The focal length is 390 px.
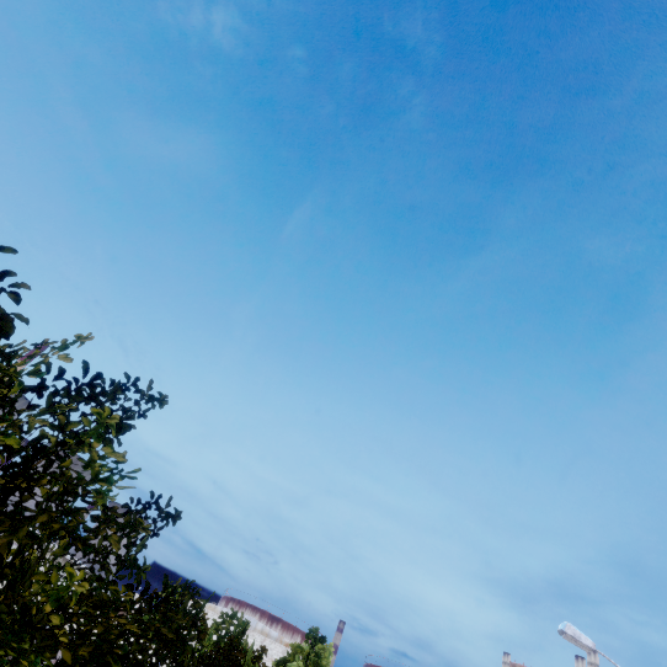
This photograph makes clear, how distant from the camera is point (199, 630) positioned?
40.2 feet

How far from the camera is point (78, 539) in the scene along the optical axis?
10.1 ft

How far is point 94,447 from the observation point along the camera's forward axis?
422 cm

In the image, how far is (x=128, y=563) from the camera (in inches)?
236

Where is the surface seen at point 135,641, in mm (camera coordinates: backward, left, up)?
(-3296, 1600, -2515)

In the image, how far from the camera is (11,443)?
3683mm

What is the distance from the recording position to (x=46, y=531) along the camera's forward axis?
376cm

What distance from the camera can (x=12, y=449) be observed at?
3.92 m

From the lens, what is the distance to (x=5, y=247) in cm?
401

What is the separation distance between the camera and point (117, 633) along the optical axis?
3376 millimetres
